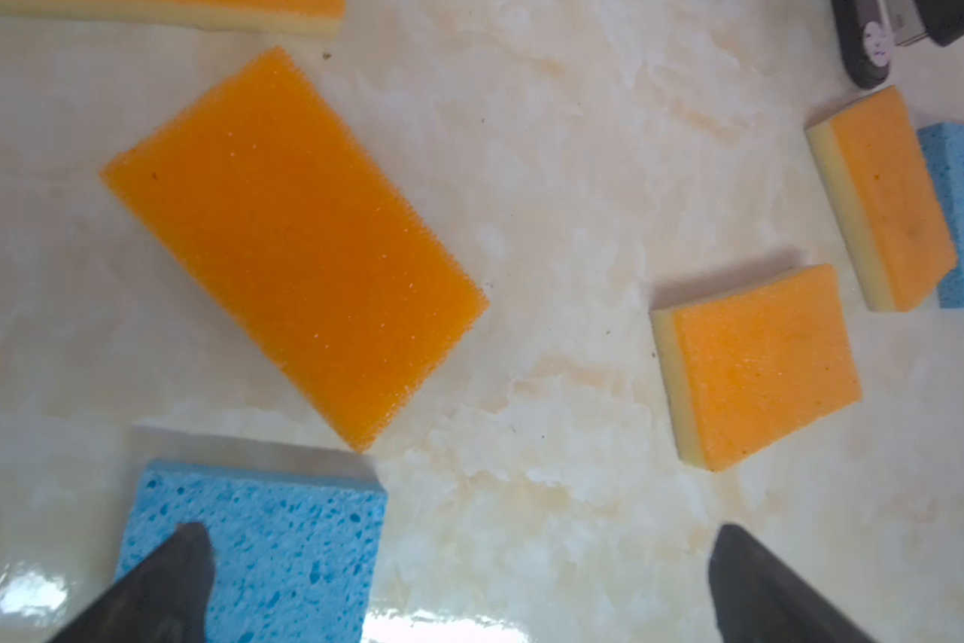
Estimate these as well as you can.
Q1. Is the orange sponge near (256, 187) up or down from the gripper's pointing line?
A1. up

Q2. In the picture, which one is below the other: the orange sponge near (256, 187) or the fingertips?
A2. the fingertips

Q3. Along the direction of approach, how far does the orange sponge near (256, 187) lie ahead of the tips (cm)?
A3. 9.5 centimetres

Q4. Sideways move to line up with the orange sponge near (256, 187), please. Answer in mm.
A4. left 62 millimetres

